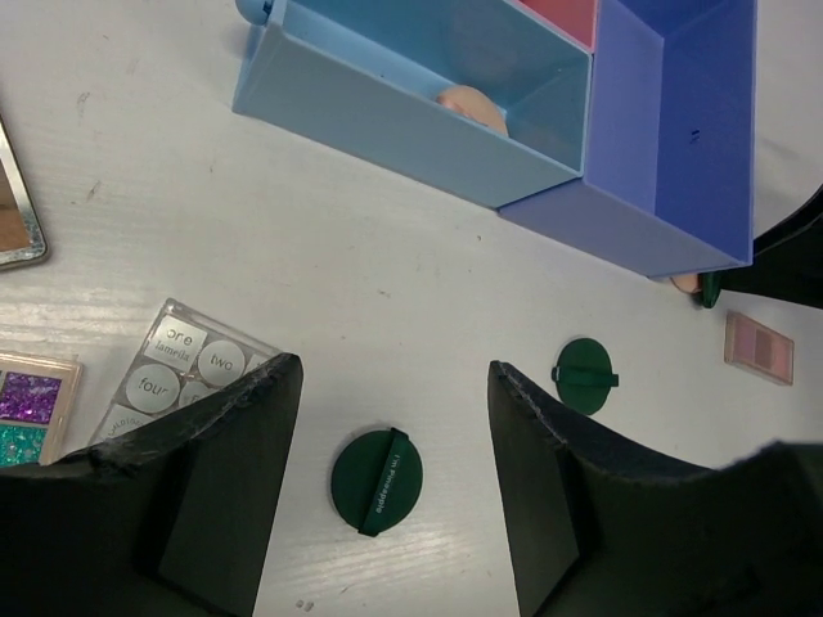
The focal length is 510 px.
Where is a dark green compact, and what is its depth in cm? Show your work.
Pixel: (376, 480)
Edges: (336, 507), (418, 452)
Apparent size = √((418 − 336)² + (507 − 452)²) = 99 px
True size ≈ 5.2 cm
Depth = focal length × true size / apparent size = 510 × 5.2 / 99 = 26.8 cm
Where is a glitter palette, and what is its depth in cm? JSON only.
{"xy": [32, 405], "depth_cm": 19.1}
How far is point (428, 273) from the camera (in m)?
0.296
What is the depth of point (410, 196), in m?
0.294
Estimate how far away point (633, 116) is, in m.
0.406
